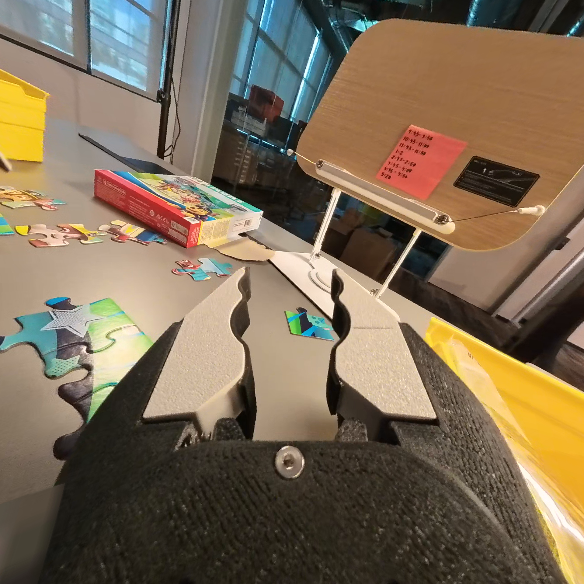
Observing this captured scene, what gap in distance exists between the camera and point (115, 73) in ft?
8.124

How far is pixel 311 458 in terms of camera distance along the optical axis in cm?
5.1

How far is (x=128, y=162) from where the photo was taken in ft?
1.928

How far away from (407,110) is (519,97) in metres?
0.118

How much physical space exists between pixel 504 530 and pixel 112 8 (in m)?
3.826

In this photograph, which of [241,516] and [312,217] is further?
[312,217]

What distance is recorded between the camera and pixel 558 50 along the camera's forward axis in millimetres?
264

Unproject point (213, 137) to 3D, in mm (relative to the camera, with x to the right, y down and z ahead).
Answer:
(-1046, -2054, 3260)

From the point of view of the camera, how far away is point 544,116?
0.875 ft

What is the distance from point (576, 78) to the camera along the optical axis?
0.257 meters

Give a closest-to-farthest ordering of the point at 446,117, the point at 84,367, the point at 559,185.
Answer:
1. the point at 84,367
2. the point at 559,185
3. the point at 446,117

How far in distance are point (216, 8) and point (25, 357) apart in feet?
12.592

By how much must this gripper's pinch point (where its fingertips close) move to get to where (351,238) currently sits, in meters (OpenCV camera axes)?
(0.683, -0.610, 2.674)

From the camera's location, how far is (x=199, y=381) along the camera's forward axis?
0.071m

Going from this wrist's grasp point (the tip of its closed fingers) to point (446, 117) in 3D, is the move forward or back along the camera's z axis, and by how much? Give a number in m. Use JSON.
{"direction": "forward", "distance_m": 0.158}

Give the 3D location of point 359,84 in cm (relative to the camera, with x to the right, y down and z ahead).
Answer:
(10.1, -31.1, 36.8)

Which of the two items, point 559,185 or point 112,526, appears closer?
point 112,526

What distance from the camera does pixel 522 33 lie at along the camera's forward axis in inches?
10.98

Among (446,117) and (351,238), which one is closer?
(446,117)

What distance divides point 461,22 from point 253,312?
452.9cm

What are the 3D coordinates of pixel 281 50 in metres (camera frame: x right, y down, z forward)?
(-0.171, -3.833, 3.886)

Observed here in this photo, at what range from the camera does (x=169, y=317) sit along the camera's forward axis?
0.750 ft

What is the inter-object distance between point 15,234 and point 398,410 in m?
0.362

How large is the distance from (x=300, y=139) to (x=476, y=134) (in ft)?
0.807

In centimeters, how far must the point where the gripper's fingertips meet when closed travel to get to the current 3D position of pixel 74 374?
15.4

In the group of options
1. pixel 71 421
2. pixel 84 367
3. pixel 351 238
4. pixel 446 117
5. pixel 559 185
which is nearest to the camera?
pixel 71 421

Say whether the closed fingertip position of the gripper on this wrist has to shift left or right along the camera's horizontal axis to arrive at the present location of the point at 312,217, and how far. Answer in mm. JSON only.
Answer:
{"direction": "right", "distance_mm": 367}
